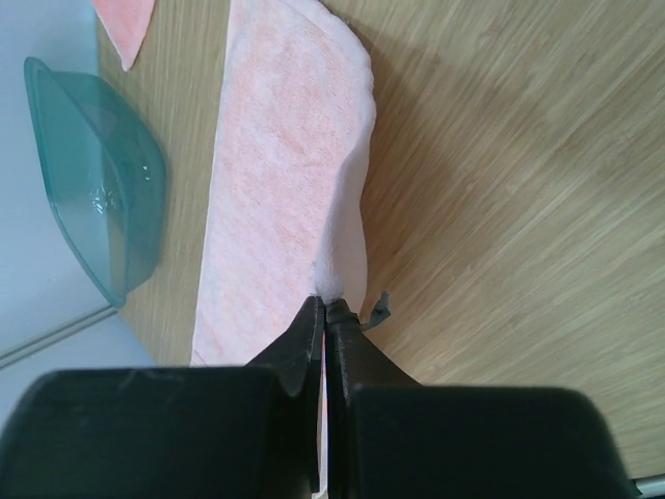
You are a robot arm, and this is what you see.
Give the 3D distance separating the spot at pixel (448, 202) and the spot at pixel (548, 445). [centimetres] Just the number. -> 25
If I'm looking through this camera, how far away is the spot at pixel (559, 227)? [centimetres] Just the number. -> 24
Determine whether the spot at pixel (20, 55) is positioned at a distance of less than 110 cm from the camera. (Y/N) -> Y
What depth does the camera see the spot at pixel (632, 425) at? [centimetres] Just the number. -> 26
How far does the spot at pixel (149, 229) sit from the spot at pixel (632, 425)? [centimetres] Just the number. -> 58
From the camera's point of view, is the spot at pixel (448, 202) or the spot at pixel (548, 445) farther away? -> spot at pixel (448, 202)
Which of the spot at pixel (149, 229) and the spot at pixel (430, 87) is the camera farther from? -> spot at pixel (149, 229)
